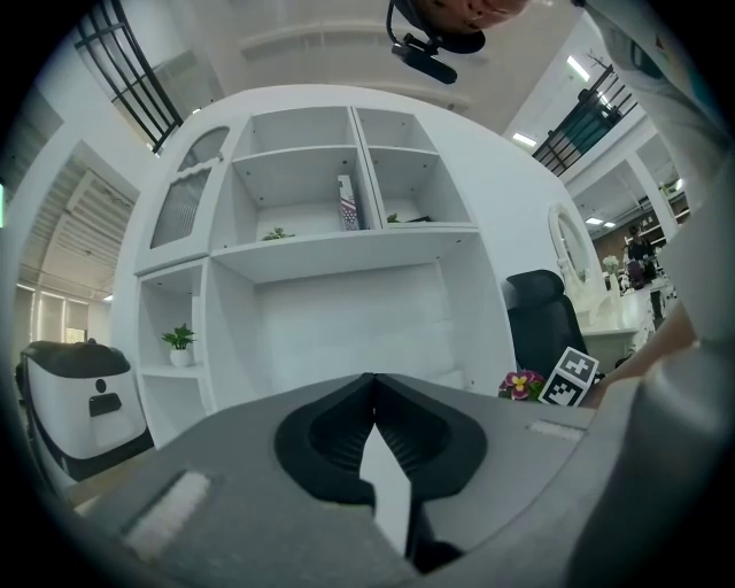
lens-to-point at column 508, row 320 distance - 15.1 in
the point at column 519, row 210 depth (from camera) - 31.7 in
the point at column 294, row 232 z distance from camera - 23.7 in
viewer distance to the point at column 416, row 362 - 23.1 in
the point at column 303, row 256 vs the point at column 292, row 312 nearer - the point at column 303, row 256
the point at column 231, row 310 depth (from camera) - 14.8 in
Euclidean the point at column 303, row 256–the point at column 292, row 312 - 9.5 in
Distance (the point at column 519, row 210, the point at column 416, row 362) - 42.6 in
